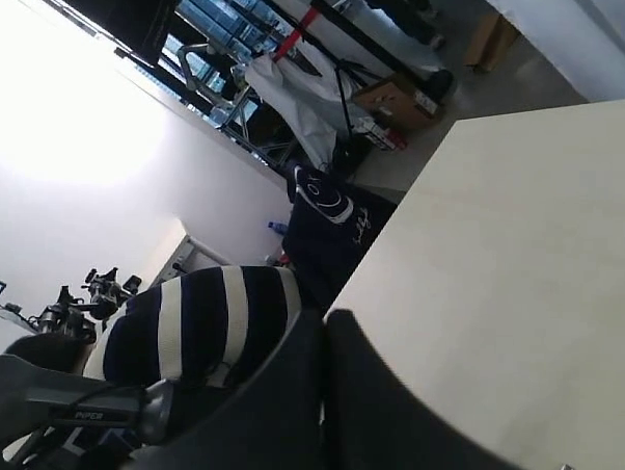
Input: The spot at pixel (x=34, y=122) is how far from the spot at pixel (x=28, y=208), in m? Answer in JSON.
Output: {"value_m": 0.440}
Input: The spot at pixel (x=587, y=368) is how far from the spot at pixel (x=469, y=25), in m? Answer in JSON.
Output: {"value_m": 2.867}
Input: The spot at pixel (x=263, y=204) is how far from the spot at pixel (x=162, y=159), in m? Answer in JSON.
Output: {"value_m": 0.654}
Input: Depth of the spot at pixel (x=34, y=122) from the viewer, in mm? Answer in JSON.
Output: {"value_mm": 2595}
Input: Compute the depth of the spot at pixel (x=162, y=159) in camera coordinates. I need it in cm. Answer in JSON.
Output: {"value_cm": 289.4}
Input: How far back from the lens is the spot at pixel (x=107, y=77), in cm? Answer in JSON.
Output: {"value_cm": 276.6}
